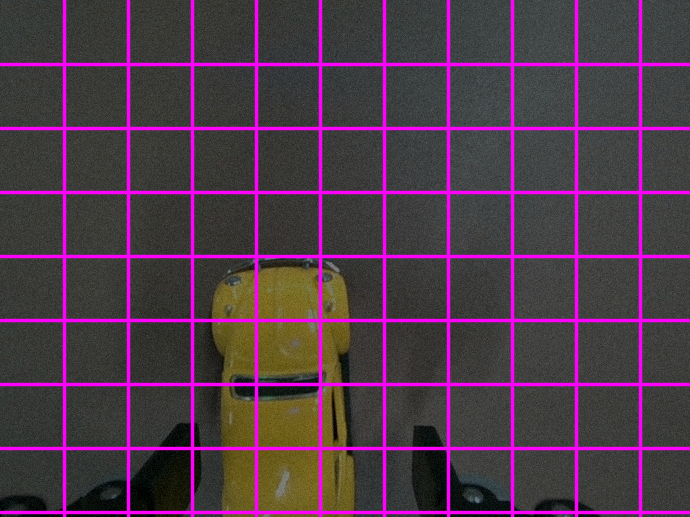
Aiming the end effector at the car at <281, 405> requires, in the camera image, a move up.
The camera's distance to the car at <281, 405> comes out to 14 centimetres.
